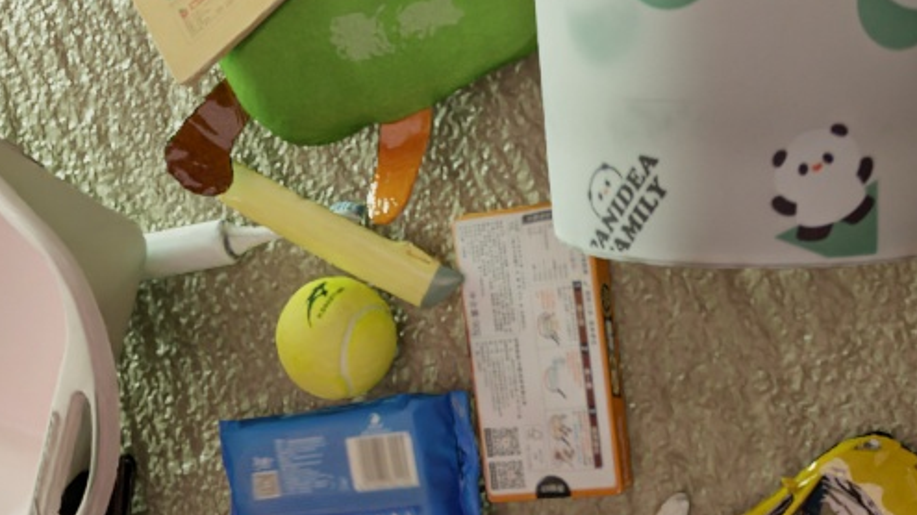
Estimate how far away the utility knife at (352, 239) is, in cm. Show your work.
Opposite edges: (230, 183), (452, 295)
Actual size parallel to the image plane ≈ 13.2 cm
Size in pixels = √((452 - 230)² + (295 - 183)²) = 249 px
Focal length ≈ 1700 px
Distance from the camera = focal length × actual size / size in pixels = 1700 × 13.2 / 249 = 90.1 cm
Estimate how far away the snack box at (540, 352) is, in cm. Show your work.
Opposite edges: (521, 207), (559, 497)
Actual size parallel to the image plane ≈ 15.3 cm
Size in pixels = √((559 - 521)² + (497 - 207)²) = 292 px
Distance from the camera = focal length × actual size / size in pixels = 1700 × 15.3 / 292 = 89.1 cm
